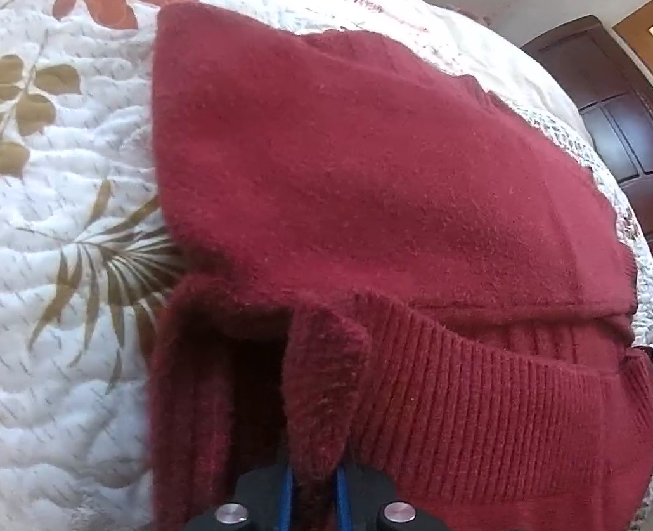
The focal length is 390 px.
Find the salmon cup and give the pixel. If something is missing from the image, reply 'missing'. missing
quick q: pixel (390,302) farther from cam than pixel (283,479)? Yes
How far from the camera would you say the red sweater @ (378,173) is? (in mm)
If something is missing from the image, reply 'missing'. 179
How far into the scene is pixel (0,368), counting from the camera? (in mm) 100
